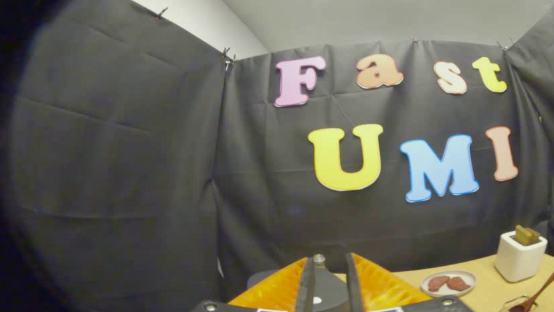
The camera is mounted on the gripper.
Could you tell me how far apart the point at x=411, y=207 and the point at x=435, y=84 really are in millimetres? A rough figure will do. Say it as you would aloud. seven hundred forty-six millimetres
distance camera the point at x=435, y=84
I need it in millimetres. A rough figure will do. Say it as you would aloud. eight hundred thirty millimetres
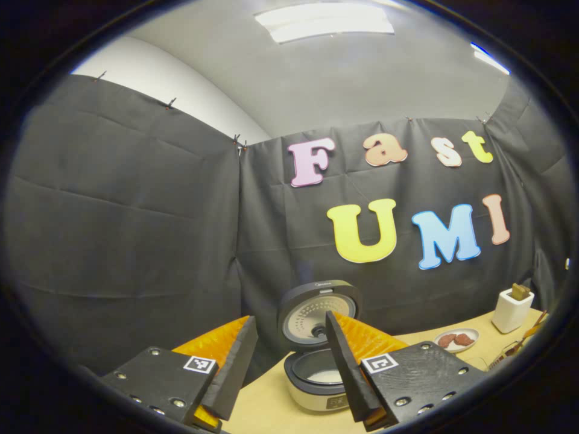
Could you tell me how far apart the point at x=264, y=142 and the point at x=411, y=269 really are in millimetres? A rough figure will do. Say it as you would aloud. one thousand three hundred twenty-six millimetres
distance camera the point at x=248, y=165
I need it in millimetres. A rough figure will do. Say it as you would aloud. one thousand two hundred ninety-two millimetres
